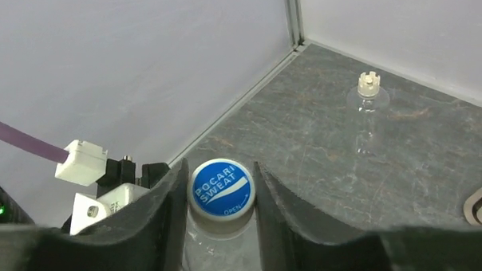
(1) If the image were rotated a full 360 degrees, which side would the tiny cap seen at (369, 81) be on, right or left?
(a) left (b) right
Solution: (b)
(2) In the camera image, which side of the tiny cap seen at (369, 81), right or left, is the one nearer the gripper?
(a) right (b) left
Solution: (b)
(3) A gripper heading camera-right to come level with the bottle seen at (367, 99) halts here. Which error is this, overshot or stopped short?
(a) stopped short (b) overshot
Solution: (a)
